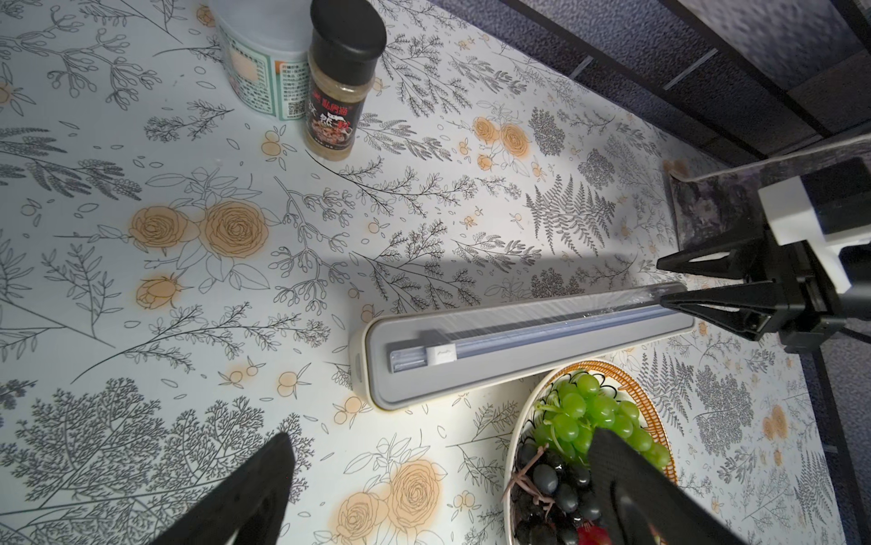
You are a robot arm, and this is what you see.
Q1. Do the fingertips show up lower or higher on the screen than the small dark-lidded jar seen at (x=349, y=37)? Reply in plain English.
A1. In the image, the fingertips appear lower than the small dark-lidded jar seen at (x=349, y=37).

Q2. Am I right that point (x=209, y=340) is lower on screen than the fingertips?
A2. No.

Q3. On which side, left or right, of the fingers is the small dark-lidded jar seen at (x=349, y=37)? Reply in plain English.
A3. The small dark-lidded jar? left.

